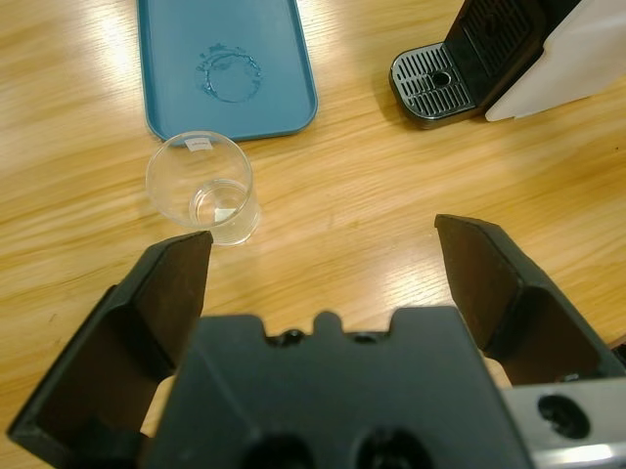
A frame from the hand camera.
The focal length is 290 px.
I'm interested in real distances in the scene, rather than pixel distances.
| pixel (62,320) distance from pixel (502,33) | 0.458 m |
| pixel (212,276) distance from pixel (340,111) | 0.218 m |
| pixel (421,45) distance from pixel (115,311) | 0.410 m |
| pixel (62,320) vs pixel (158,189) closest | pixel (158,189) |
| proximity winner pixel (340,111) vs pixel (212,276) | pixel (212,276) |
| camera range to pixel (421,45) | 0.340 m |
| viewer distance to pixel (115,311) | 0.070 m |
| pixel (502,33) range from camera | 0.244 m |
